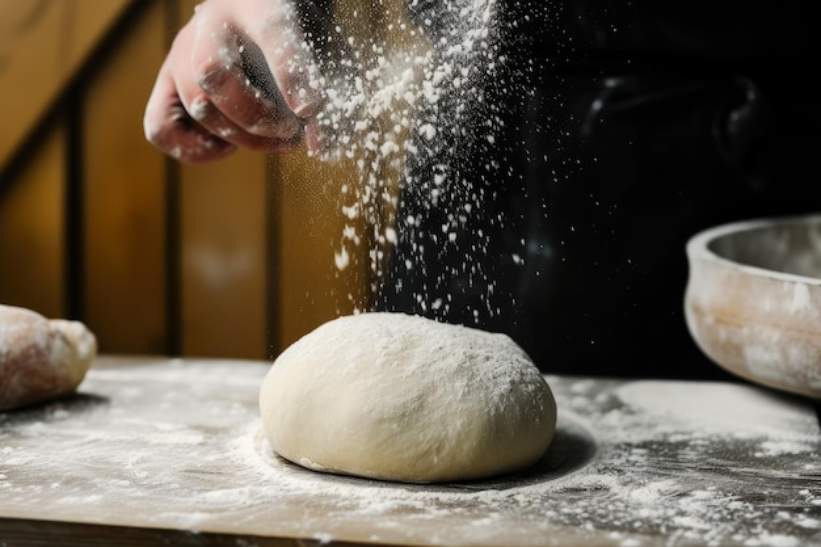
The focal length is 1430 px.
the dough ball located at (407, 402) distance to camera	88.7cm
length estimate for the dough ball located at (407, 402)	18.5cm
